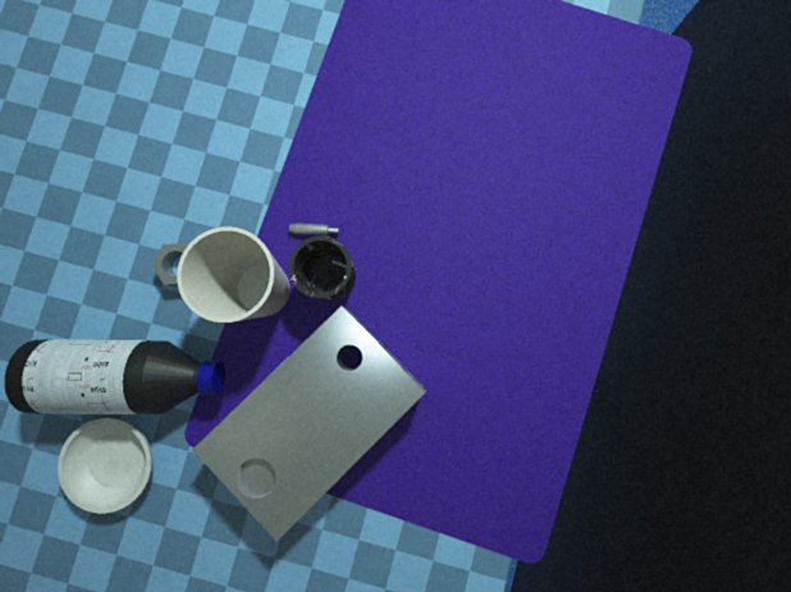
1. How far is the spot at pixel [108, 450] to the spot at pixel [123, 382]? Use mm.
103
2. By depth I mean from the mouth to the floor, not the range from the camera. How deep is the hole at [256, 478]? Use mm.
10
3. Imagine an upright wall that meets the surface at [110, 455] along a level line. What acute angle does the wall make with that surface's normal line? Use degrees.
0
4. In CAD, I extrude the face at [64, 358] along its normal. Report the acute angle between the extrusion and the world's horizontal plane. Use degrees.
59
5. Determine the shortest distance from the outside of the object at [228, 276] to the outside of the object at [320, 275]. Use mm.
7
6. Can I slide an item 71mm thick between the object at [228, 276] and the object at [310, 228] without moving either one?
No.
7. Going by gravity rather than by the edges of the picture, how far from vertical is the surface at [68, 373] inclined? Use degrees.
83
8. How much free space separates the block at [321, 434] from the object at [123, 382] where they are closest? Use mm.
23
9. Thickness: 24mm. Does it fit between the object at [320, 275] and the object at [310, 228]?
No.
